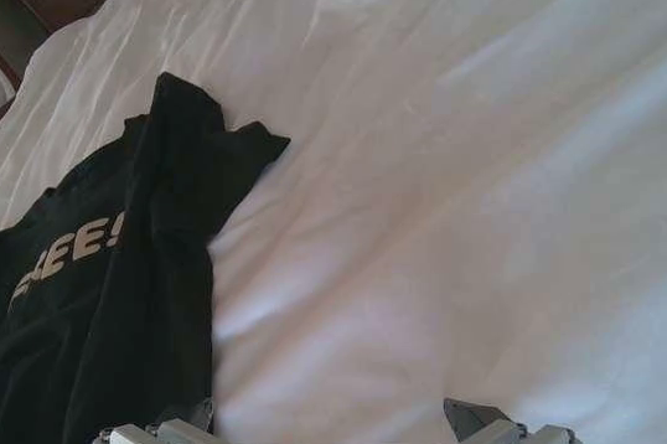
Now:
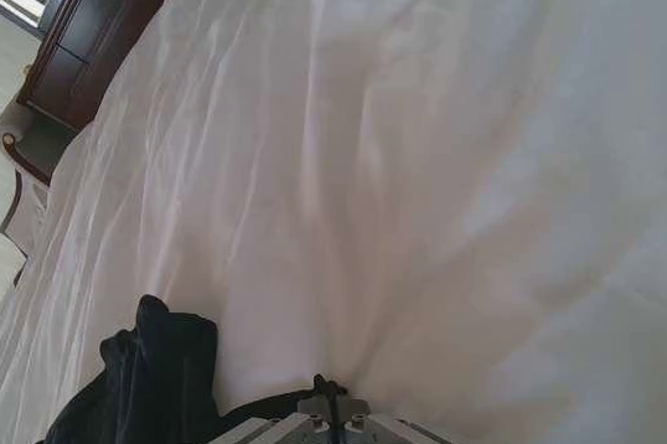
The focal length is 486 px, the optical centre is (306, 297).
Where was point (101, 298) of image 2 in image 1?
[114, 133]
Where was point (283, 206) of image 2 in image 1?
[278, 85]
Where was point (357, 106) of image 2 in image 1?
[334, 41]
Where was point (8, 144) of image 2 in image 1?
out of view
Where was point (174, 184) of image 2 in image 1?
[194, 68]
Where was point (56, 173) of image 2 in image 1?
[39, 52]
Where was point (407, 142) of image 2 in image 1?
[354, 59]
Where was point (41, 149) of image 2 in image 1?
[2, 32]
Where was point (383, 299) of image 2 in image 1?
[325, 118]
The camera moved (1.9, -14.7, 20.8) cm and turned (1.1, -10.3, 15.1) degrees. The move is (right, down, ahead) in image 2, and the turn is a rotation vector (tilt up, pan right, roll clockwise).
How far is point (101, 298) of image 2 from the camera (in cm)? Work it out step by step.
In image 1: (114, 133)
Lens distortion: small
Corrected for the turn = (114, 133) rotated by (-1.1, 10.3, -15.1) degrees = (177, 193)
Disparity in y = 193 − 298 = -105 px
Pixels from centre = 193 − 297 = -104 px
Depth = (focal length × move down − pixels from centre × move ahead) / disparity = (486 × (-14.7) − (-104) × 20.8) / (-105) = (-7144.2 − (-2163.2)) / (-105) = -4981 / (-105) = 47.4 cm
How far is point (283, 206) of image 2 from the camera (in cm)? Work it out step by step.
In image 1: (278, 85)
Lens distortion: small
Corrected for the turn = (278, 85) rotated by (-1.1, 10.3, -15.1) degrees = (312, 100)
Disparity in y = 100 − 206 = -106 px
Pixels from centre = 100 − 297 = -197 px
Depth = (focal length × move down − pixels from centre × move ahead) / disparity = (486 × (-14.7) − (-197) × 20.8) / (-106) = (-7144.2 − (-4097.6)) / (-106) = -3046.6 / (-106) = 28.7 cm
